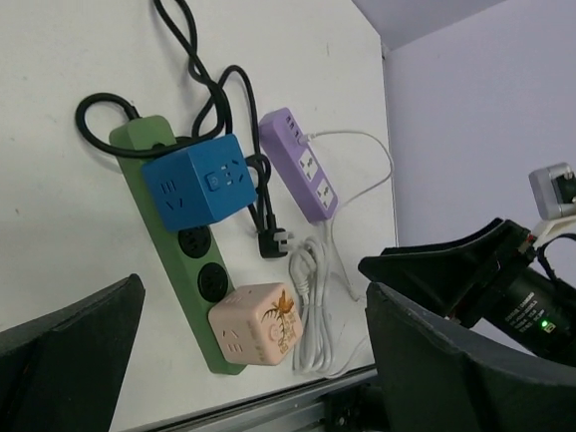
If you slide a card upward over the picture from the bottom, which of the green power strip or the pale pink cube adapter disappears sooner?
The pale pink cube adapter.
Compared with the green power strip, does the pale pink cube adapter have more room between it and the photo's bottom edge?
No.
